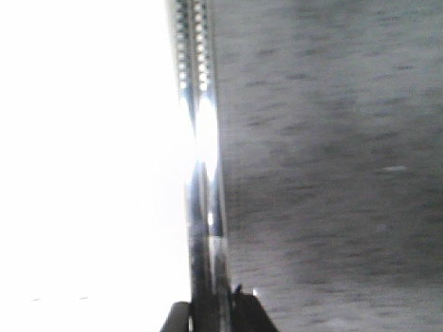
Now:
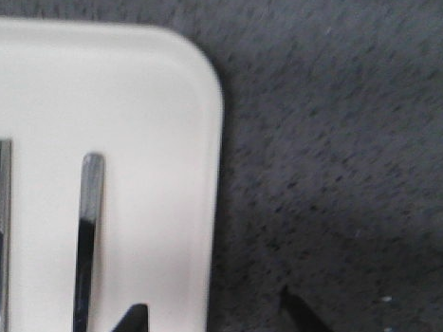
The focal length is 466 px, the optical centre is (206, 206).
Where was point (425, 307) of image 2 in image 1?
[439, 174]
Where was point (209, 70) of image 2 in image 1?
out of view
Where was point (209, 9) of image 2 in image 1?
out of view
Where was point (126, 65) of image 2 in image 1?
out of view
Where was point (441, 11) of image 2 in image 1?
out of view
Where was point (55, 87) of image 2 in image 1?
out of view
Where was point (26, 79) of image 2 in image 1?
out of view
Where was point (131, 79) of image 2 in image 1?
out of view
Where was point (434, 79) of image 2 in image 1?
out of view
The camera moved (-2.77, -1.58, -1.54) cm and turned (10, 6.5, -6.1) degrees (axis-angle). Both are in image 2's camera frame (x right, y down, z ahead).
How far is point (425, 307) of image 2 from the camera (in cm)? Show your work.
Same point in image 1: (439, 174)
Lens distortion: small
Without the rotation = (439, 174) rotated by (-10, -6.5, 6.1) degrees = (375, 276)
Disparity in x = 375 - 425 = -50 px
Pixels from centre = 375 - 206 = 169 px
Depth = (focal length × move right - pixels from centre × move ahead) / disparity = (466 × (-2.77) - 169 × (-1.54)) / (-50) = (-1290.82 - (-260.26)) / (-50) = -1030.56 / (-50) = 20.6 cm
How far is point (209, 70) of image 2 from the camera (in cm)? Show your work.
Same point in image 1: out of view, so can't triangulate
Depth by eye ≈ 20.0 cm
